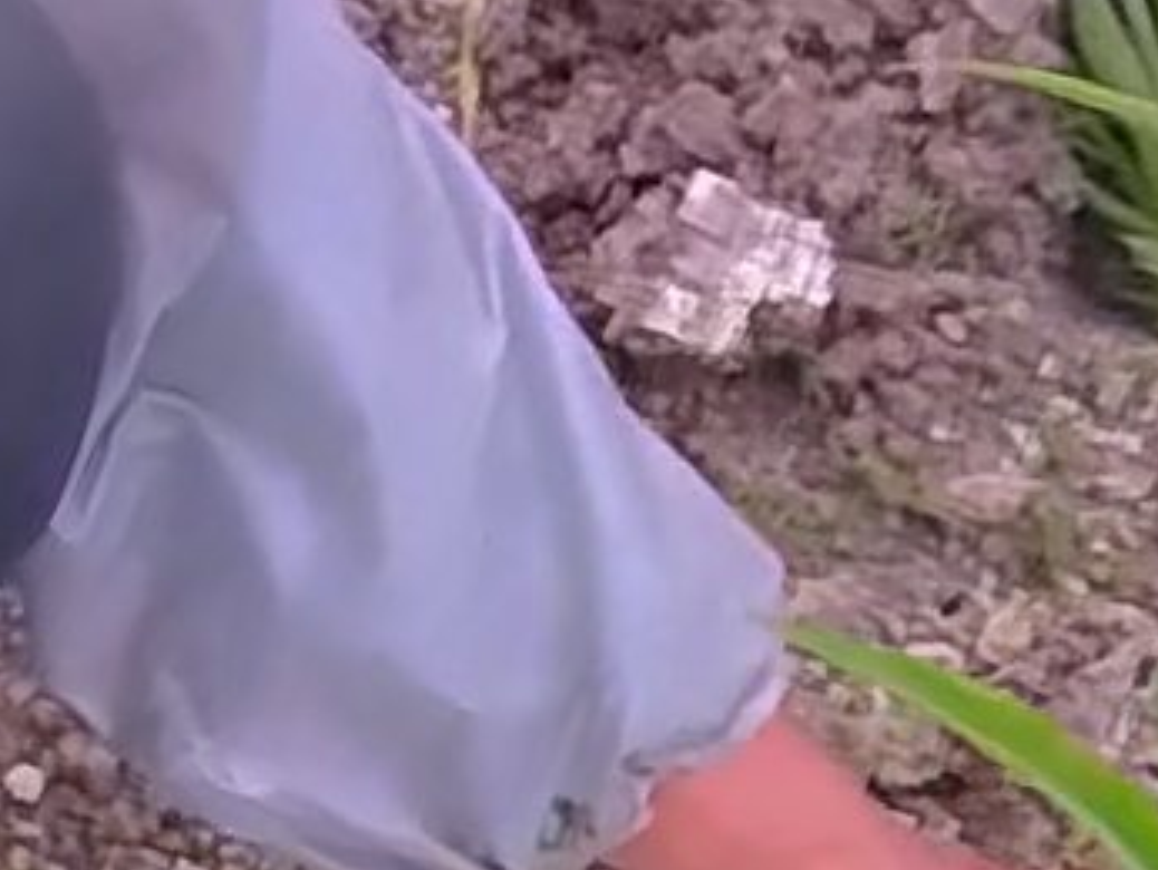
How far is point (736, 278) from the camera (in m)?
0.566
